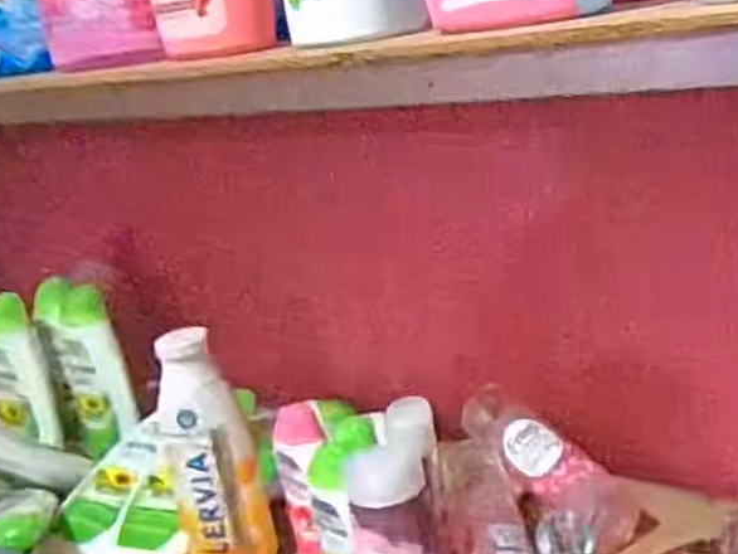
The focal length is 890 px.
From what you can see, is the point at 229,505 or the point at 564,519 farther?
the point at 229,505

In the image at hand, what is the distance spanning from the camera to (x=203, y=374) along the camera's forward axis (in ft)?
2.063

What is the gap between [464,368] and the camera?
78.4 cm

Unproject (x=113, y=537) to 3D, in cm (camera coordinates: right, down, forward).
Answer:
(-17.6, 18.1, 69.8)

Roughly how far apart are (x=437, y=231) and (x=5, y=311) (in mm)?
401

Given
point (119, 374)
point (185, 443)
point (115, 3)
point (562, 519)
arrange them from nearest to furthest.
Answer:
point (562, 519) → point (115, 3) → point (185, 443) → point (119, 374)

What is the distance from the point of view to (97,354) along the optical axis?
83.8 centimetres

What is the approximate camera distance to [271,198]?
0.834 meters

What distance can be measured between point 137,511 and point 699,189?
466mm

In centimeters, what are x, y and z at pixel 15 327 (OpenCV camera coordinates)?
(-31.3, 4.1, 87.3)

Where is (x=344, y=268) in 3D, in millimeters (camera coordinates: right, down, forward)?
(-20, -9, 833)

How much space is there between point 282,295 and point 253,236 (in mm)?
62

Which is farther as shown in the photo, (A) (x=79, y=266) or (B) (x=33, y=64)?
(A) (x=79, y=266)

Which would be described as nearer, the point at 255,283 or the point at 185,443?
the point at 185,443

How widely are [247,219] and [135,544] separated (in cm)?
28.9

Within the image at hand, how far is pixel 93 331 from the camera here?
84.5 centimetres

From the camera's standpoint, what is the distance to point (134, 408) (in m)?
0.839

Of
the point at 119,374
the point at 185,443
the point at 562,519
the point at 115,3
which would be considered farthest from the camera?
the point at 119,374

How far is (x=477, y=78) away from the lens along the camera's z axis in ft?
1.217

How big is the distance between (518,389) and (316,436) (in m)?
0.208

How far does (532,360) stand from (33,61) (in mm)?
441

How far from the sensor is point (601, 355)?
69.2 centimetres

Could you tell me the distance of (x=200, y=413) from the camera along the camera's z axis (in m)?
0.622
